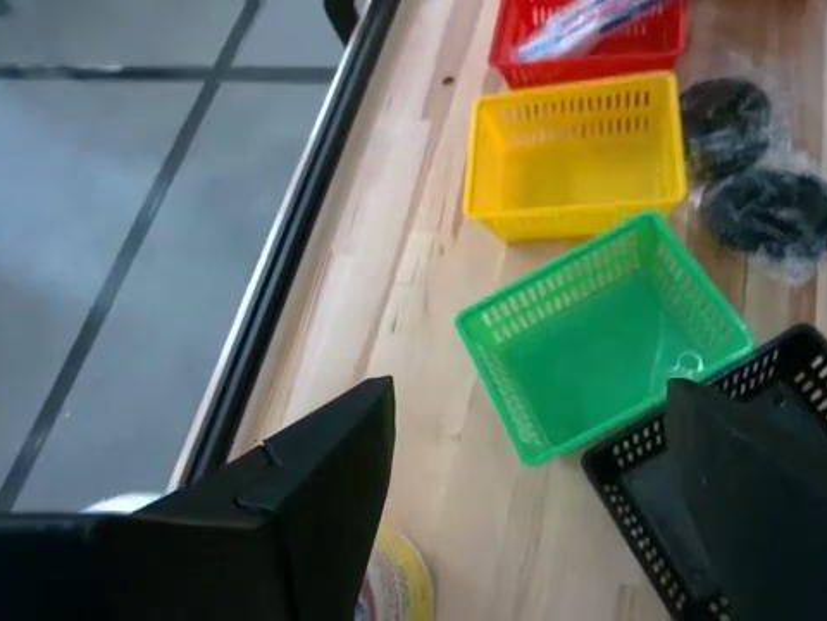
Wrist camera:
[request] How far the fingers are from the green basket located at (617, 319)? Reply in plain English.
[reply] Straight-line range from the fingertips to the green basket located at (617, 319): 30.3 cm.
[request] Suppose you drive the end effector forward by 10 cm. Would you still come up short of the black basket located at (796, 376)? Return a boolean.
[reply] True
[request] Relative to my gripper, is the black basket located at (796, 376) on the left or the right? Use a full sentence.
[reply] For alignment with the black basket located at (796, 376), the direction of travel is right.
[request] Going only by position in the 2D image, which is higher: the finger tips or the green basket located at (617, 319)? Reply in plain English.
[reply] In the 2D image, the green basket located at (617, 319) appears higher than the finger tips.
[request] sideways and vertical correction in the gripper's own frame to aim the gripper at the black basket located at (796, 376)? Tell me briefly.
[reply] Move the gripper 18.4 cm right and 9.6 cm down.
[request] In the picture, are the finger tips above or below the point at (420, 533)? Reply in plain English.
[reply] The finger tips appear above the point at (420, 533) in the picture.
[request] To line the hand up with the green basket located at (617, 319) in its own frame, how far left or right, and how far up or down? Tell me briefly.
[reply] You'd move 8.6 cm right and 8.3 cm down.
